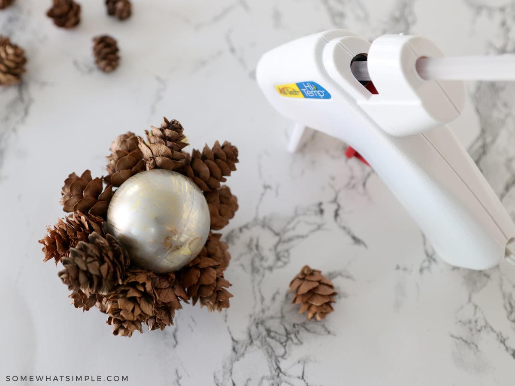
Q: The pine cone cluster near (x=111, y=261) — depth?
A: 4.9 centimetres
B: 48.8 centimetres
C: 10.5 centimetres
D: 22.6 centimetres
A: D
Q: The yellow adtech label near (x=303, y=90) — depth?
A: 52.2 centimetres
B: 26.0 centimetres
C: 104.6 centimetres
A: B
Q: The pine cone near (x=208, y=275) — depth?
A: 24.7 centimetres
B: 111.1 centimetres
C: 11.6 centimetres
D: 52.4 centimetres
A: A
Q: The shiny metallic ball near (x=159, y=219) — depth?
A: 11.5 centimetres
B: 5.7 centimetres
C: 23.2 centimetres
A: C
Q: the pine cone near (x=208, y=275) broader than 3 centimetres
A: Yes
B: No
A: B
